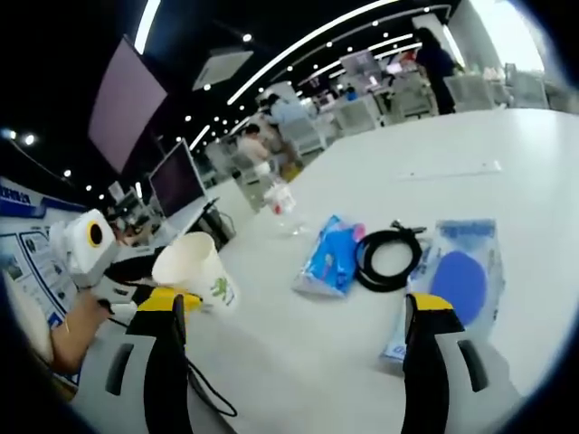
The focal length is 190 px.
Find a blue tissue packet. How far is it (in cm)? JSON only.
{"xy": [327, 273], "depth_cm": 26.1}
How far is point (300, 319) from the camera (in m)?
0.244
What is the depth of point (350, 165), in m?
0.634
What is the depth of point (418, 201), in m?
0.313
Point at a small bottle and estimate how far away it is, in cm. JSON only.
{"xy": [278, 198], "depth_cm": 40.1}
